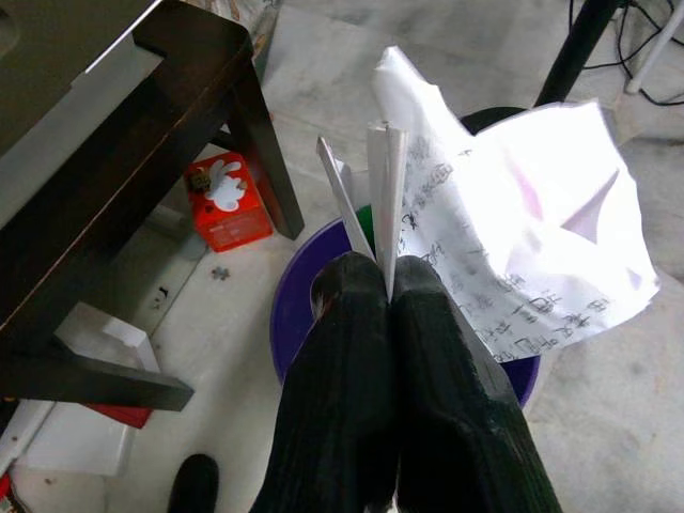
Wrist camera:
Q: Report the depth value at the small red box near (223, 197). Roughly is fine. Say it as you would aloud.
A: seventy-two centimetres
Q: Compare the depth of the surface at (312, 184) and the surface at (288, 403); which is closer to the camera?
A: the surface at (288, 403)
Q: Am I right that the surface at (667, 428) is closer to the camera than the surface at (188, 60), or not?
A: no
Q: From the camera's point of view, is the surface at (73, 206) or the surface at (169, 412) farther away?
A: the surface at (169, 412)
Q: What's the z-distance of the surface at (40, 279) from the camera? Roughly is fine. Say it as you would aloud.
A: thirty-three centimetres
